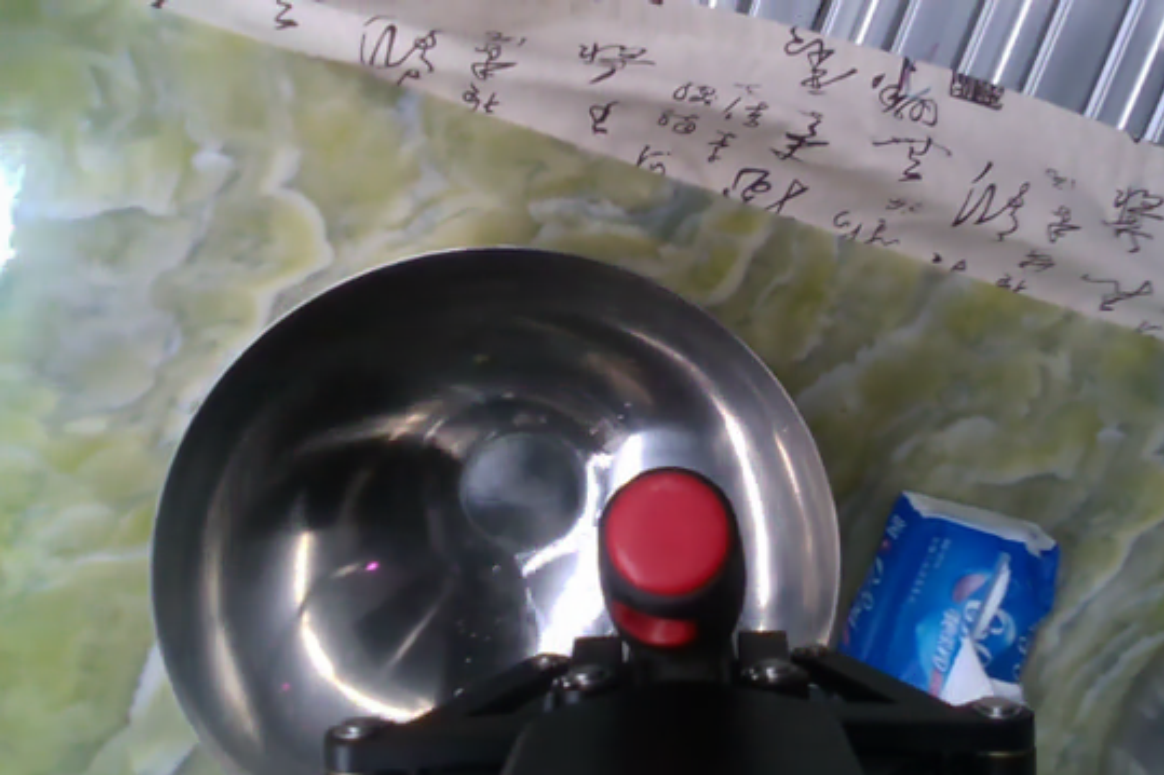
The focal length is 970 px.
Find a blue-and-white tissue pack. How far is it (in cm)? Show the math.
Location: (957, 594)
Edges: (871, 573), (1035, 628)
Size in the image = sqrt((1035 - 871)**2 + (628 - 573)**2) = 173 px
Physical size ~ 9.8 cm
Depth = focal length * physical size / size in the image = 970 * 9.8 / 173 = 54.9 cm
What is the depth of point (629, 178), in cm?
50.7
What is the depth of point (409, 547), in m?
0.469
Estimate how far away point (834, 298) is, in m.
0.538
